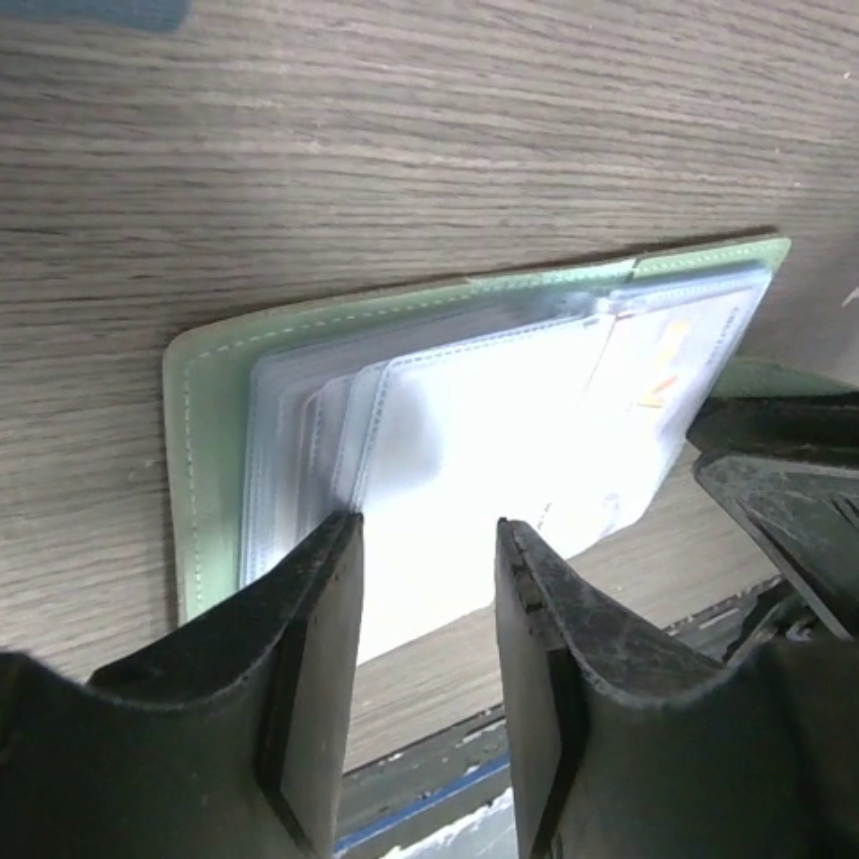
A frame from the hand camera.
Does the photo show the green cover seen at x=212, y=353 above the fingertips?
Yes.
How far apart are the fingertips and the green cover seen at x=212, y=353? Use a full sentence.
The green cover seen at x=212, y=353 is located 5.2cm from the end effector's fingertips.
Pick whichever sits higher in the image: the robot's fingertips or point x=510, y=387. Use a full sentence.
In the image, point x=510, y=387 appears higher than the robot's fingertips.
